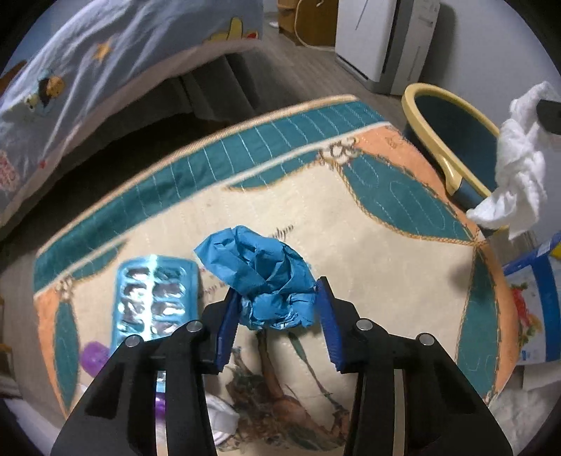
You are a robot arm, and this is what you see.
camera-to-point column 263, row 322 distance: 11.3 centimeters
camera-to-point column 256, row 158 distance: 18.8 centimeters
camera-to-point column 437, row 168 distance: 17.7 centimeters
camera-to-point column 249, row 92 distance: 40.5 centimeters
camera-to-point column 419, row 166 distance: 18.0 centimeters
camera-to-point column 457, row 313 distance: 12.2 centimeters
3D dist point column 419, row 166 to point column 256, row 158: 16.3 centimeters
